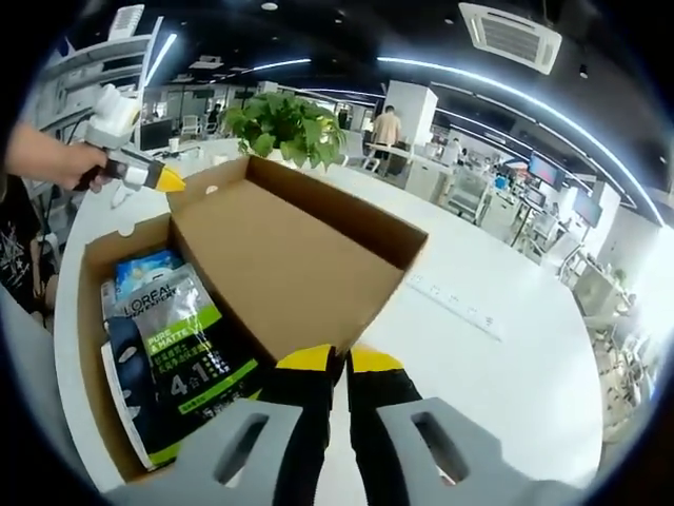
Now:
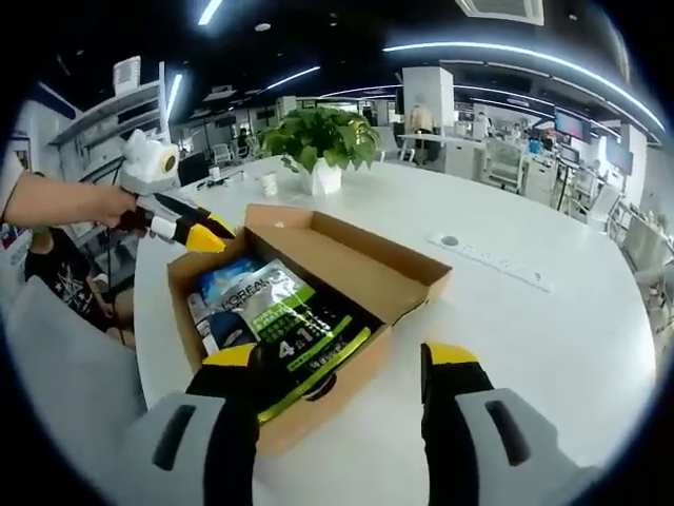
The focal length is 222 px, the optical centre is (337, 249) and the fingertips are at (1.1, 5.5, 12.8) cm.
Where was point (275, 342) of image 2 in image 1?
[168, 374]
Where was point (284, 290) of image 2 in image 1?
[186, 307]
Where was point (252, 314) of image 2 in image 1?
[149, 330]
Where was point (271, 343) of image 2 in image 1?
[163, 373]
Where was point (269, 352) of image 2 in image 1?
[161, 385]
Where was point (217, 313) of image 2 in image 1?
[118, 317]
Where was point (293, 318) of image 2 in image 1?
[191, 347]
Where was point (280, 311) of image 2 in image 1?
[178, 334]
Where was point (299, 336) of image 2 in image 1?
[194, 373]
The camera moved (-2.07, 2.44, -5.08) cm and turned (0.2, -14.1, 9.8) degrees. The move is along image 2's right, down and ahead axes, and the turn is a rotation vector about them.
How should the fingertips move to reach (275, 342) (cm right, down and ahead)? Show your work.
Same point in image 1: (168, 374)
Lens distortion: too large to triangulate
Estimated depth ≈ 18.1 cm
Right of the camera ≈ -5.6 cm
Down from the camera ≈ 8.3 cm
Offset = (right, down, depth) - fingertips = (-5.6, 8.3, 18.1) - (1.1, 5.5, 12.8) = (-6.7, 2.8, 5.3) cm
Would the fingertips close on that exact spot? no
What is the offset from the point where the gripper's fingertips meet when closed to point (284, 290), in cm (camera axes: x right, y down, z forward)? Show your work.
Same point in image 1: (186, 307)
Lens distortion: too large to triangulate
Estimated depth ≈ 23.4 cm
Right of the camera = (x - centre x) · depth / focal length = (284 - 337) · 23.4 / 222 = -5.6 cm
Down from the camera = (y - centre y) · depth / focal length = (290 - 249) · 23.4 / 222 = 4.3 cm
Offset = (right, down, depth) - fingertips = (-5.6, 4.3, 23.4) - (1.1, 5.5, 12.8) = (-6.7, -1.2, 10.6) cm
Would the fingertips close on that exact spot? no
